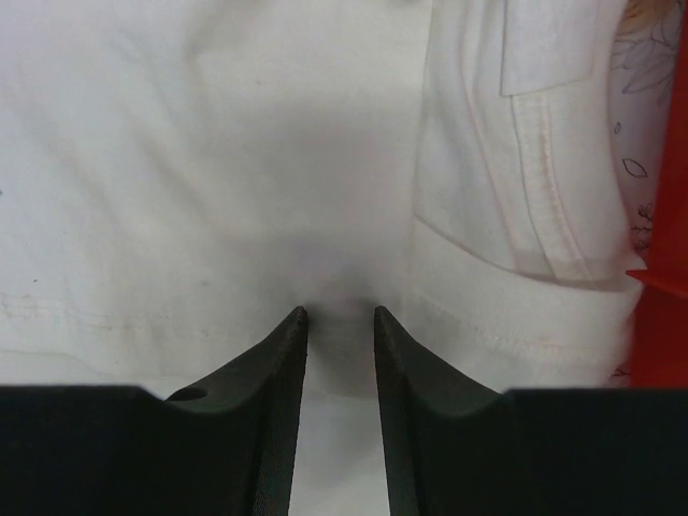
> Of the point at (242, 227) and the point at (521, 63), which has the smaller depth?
point at (521, 63)
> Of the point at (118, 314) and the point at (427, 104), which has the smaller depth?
point at (427, 104)
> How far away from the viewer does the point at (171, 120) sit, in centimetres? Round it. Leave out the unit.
14
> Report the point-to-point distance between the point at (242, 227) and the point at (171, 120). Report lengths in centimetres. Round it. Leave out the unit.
4
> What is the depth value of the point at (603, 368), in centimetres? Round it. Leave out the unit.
15
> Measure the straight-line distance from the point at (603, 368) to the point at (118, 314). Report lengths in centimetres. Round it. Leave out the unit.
18
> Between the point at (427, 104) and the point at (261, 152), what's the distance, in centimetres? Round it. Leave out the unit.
6
